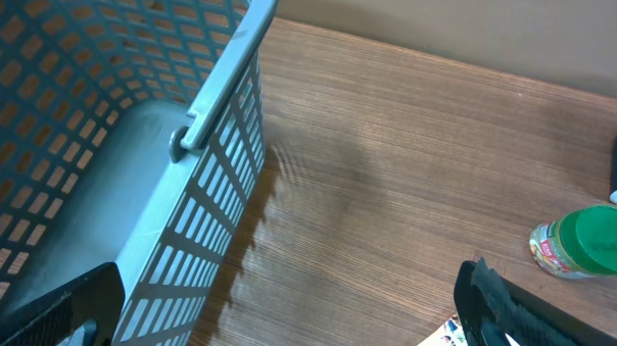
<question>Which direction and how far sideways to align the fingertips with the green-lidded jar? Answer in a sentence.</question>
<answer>For the fingers to line up with the green-lidded jar, the hand should shift 11.2 inches to the right.</answer>
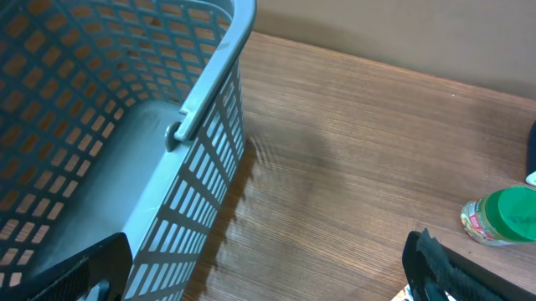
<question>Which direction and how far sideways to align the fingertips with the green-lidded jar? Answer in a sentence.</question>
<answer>For the fingers to line up with the green-lidded jar, the hand should shift 11.1 inches to the right.</answer>
